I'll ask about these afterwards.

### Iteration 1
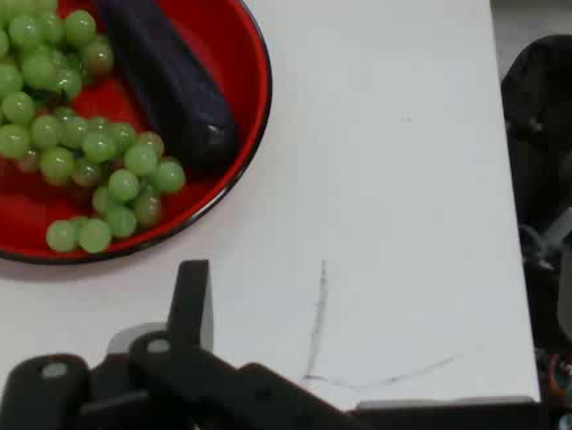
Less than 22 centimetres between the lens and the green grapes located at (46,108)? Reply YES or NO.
NO
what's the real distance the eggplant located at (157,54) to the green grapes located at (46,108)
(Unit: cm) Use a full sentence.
The green grapes located at (46,108) lie at a distance from the eggplant located at (157,54) of about 8 centimetres.
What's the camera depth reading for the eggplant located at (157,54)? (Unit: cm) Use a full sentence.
Measured from the camera, the eggplant located at (157,54) is 49 centimetres away.

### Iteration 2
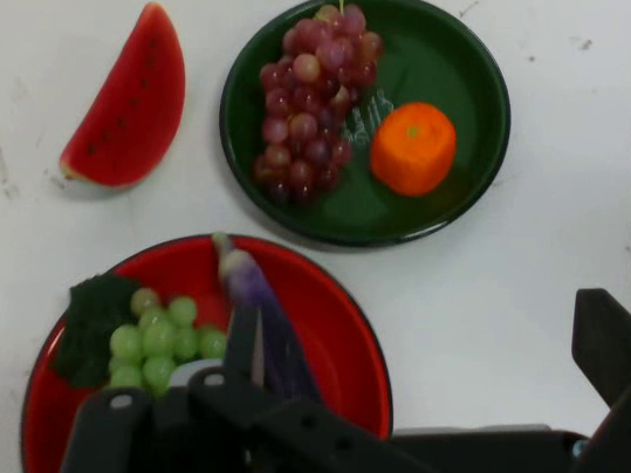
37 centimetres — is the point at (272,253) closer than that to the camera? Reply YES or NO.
NO
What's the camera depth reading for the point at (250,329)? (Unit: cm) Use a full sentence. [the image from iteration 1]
The camera depth at the point at (250,329) is 47 centimetres.
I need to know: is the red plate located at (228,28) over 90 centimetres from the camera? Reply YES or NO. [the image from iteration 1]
NO
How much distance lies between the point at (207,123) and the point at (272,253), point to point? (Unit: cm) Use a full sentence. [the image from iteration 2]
The point at (207,123) and the point at (272,253) sit about 15 centimetres from each other.
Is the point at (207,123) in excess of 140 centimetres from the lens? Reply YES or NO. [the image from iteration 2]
NO
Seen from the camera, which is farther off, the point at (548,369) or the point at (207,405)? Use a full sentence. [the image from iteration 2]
Checking the point at (548,369) against the point at (207,405), the farther from the camera turns out to be the point at (548,369).
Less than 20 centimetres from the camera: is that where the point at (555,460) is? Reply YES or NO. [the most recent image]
YES
